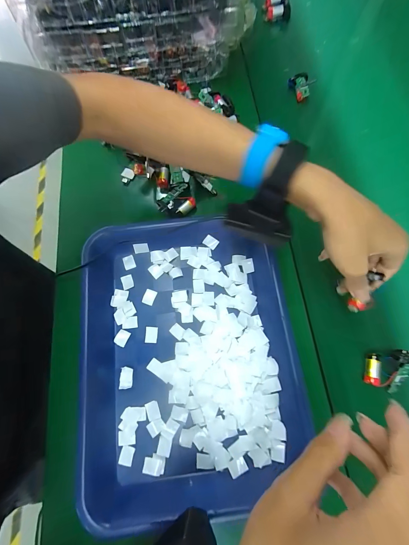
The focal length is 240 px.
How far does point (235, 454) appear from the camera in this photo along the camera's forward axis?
0.899 feet

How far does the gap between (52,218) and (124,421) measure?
174.7 centimetres

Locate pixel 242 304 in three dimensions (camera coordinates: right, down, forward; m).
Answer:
(0.052, 0.044, 0.324)

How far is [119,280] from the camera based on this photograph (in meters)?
0.34

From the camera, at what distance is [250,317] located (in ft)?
1.05

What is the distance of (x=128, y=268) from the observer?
345 mm

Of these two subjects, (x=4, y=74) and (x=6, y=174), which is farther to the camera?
(x=6, y=174)

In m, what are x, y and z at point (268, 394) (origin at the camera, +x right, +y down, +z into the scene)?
(0.077, 0.146, 0.285)

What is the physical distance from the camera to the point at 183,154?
23.6 centimetres

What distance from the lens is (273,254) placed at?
303 millimetres

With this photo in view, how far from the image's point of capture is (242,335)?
31.0 cm

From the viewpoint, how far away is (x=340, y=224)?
207mm

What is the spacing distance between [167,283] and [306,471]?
24.5 cm

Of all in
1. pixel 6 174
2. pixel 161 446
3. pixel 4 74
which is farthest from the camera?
pixel 161 446

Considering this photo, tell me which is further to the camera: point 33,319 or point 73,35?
point 73,35

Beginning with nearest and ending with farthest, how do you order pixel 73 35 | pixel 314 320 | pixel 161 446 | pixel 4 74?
pixel 4 74 → pixel 161 446 → pixel 314 320 → pixel 73 35

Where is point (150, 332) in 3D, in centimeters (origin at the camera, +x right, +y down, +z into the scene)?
(-7.0, 7.9, 31.6)

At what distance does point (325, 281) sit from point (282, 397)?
0.506 ft

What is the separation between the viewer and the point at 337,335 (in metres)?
0.31

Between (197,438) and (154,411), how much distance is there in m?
0.06

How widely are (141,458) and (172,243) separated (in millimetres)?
268

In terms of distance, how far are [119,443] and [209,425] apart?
10.7 centimetres

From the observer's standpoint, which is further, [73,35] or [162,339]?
[73,35]
